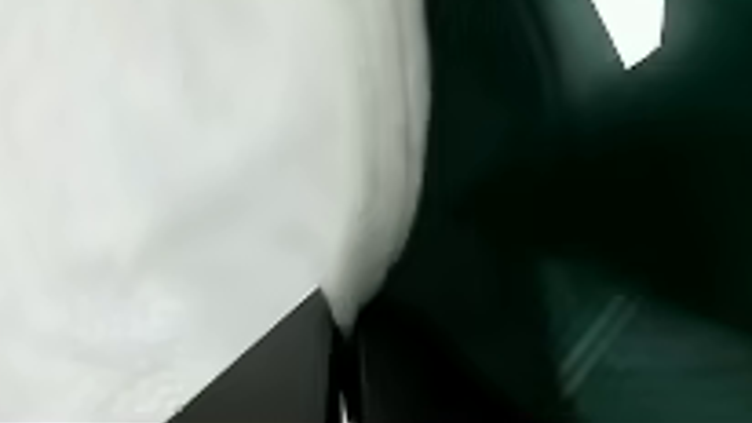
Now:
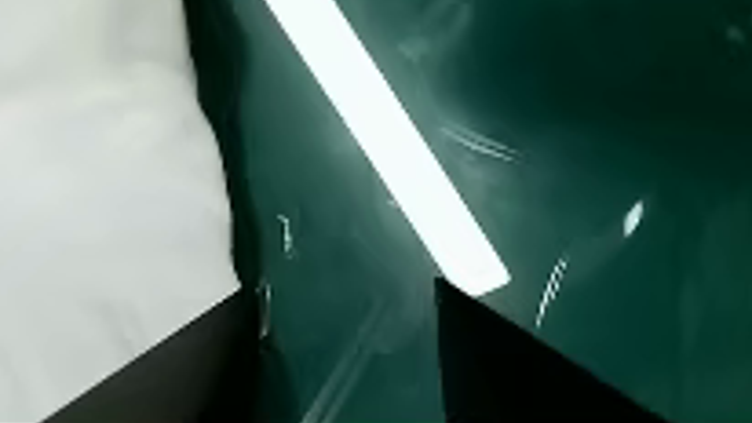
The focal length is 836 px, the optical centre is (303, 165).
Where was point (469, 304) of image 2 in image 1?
on the gripper
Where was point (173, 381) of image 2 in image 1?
on the gripper
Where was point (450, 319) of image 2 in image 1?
on the gripper
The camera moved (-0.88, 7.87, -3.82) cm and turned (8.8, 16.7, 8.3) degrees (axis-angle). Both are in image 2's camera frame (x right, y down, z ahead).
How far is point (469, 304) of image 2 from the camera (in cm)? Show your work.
Match in image 1: it moves with the camera, so can't triangulate
Depth: about 17.7 cm
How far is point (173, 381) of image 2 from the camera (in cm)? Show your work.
Match in image 1: it moves with the camera, so can't triangulate
Depth: about 14.2 cm
